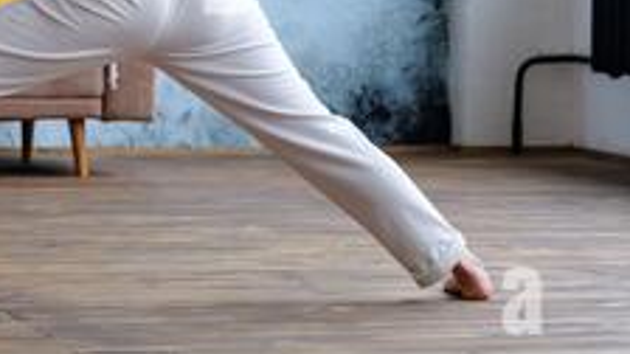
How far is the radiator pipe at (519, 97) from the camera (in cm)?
741.8
